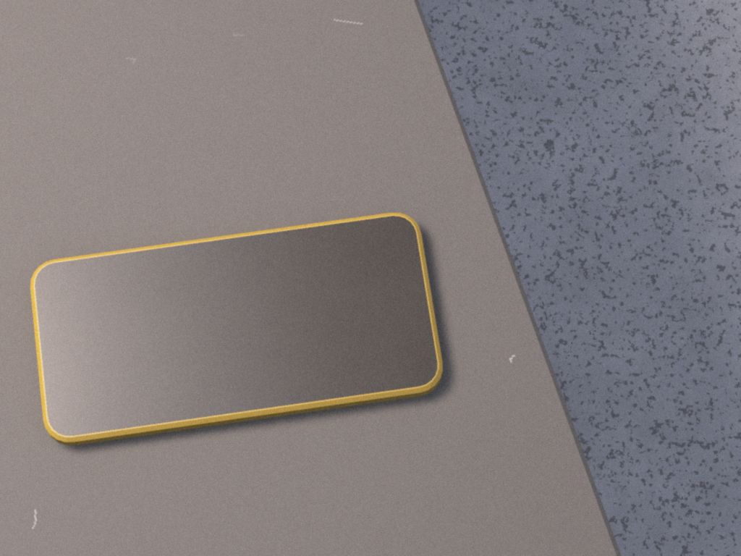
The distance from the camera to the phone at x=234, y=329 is 79.8 cm.
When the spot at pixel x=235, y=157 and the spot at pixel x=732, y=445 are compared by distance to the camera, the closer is the spot at pixel x=235, y=157.
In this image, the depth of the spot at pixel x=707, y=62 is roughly 150.5 cm.
